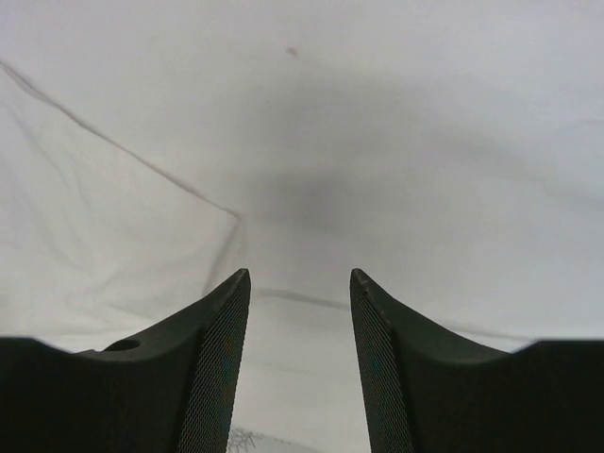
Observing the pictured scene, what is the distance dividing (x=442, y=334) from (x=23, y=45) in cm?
25.5

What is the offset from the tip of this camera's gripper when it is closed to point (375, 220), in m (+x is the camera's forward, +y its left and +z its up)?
(0.054, -0.041, 0.025)

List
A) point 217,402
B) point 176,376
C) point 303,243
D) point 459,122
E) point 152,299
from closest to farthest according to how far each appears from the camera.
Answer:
point 176,376, point 217,402, point 459,122, point 303,243, point 152,299

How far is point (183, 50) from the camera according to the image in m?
0.19

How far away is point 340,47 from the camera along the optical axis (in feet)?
0.59

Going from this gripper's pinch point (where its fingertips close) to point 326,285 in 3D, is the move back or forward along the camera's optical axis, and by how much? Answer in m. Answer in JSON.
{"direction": "forward", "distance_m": 0.070}

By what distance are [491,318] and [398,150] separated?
0.360 feet

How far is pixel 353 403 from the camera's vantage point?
0.791 feet

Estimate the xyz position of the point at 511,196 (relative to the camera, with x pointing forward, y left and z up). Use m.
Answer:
(0.188, -0.107, 0.017)

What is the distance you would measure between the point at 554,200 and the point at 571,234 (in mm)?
21

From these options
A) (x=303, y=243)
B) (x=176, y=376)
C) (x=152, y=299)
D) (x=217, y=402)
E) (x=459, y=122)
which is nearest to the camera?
(x=176, y=376)

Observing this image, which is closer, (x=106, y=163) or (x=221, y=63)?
(x=221, y=63)

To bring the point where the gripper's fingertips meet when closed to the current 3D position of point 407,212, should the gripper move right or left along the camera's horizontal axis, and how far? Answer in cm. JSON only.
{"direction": "right", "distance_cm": 5.8}

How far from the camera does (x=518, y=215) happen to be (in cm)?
19.1

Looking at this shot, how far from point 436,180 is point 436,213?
0.058 ft

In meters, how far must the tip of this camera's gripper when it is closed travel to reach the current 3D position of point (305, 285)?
0.07

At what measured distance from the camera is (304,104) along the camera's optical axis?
0.626ft

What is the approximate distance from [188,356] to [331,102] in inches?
6.00

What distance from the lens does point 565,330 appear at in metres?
0.20

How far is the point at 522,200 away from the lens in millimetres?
188

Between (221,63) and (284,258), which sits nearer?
(221,63)

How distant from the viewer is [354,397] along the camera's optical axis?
0.24m

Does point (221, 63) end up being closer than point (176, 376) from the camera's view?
No

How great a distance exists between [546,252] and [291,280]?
0.14m

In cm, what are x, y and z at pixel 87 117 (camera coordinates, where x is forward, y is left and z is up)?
(21.1, 12.3, 6.5)

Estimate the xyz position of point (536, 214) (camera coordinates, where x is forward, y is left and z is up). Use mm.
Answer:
(189, -121, 8)

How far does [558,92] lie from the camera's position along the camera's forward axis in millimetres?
172
